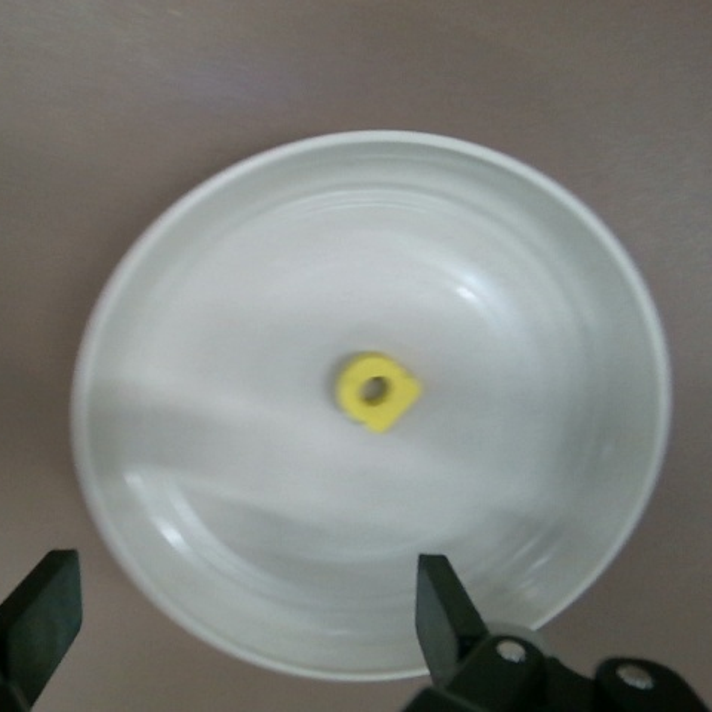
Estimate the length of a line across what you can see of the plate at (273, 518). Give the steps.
Actual size ≈ 19.7 cm
Opposite edges: (92, 512), (646, 291)
Apparent size = √((646 - 92)² + (512 - 291)²) = 596 px
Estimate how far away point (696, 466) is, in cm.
22.2
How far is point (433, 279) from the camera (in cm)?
19.9
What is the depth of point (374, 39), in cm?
18.4
